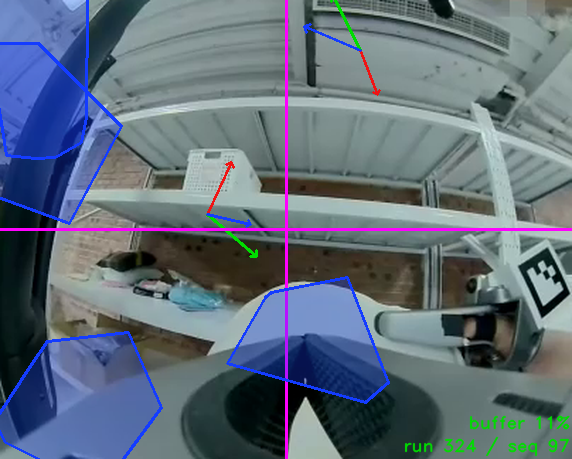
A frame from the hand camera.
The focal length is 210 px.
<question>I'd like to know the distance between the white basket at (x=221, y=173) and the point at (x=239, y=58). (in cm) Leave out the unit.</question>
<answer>137.6</answer>
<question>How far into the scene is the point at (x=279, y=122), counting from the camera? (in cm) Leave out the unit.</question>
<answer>89.6</answer>
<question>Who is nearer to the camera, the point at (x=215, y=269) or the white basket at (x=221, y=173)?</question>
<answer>white basket at (x=221, y=173)</answer>
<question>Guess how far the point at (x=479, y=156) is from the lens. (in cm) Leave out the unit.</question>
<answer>83.0</answer>
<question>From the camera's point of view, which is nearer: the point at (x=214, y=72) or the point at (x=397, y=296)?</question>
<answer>point at (x=397, y=296)</answer>
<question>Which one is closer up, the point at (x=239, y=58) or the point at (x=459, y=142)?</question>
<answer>point at (x=459, y=142)</answer>
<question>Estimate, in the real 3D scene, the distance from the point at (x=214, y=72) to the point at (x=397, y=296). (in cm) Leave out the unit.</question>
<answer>227.3</answer>
